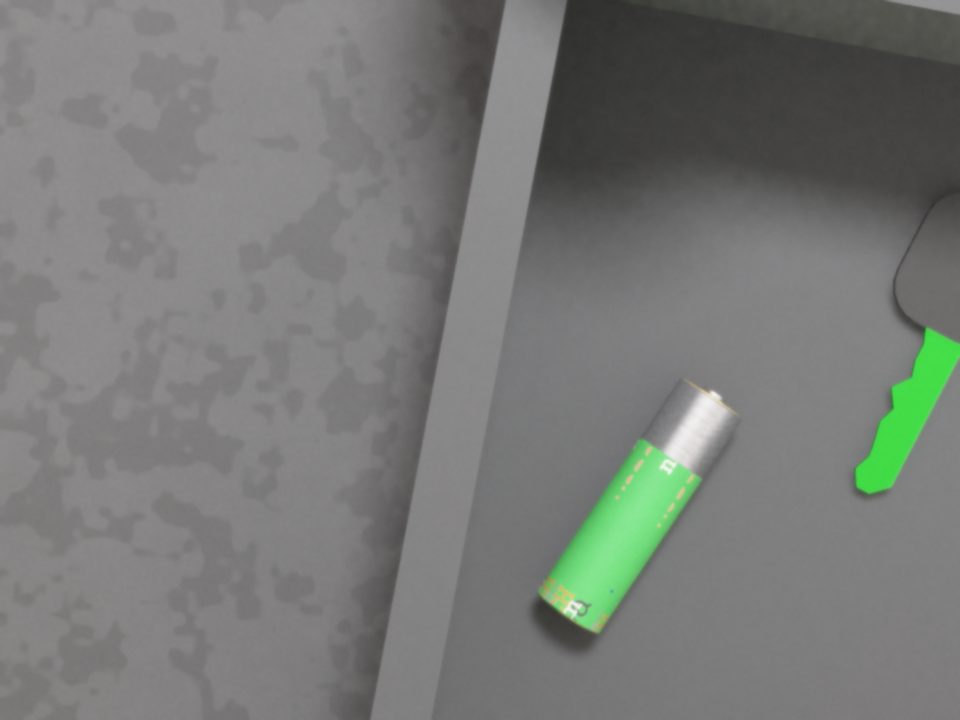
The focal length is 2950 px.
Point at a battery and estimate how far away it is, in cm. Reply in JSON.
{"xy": [639, 505], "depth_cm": 56.0}
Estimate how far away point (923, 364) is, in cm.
57.0
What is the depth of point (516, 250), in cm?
50.1
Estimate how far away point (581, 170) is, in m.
0.57
